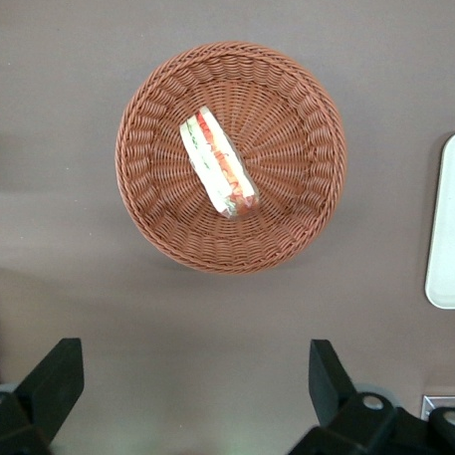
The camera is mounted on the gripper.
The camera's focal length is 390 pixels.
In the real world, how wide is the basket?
About 29.3cm

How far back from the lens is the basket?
About 48.2cm

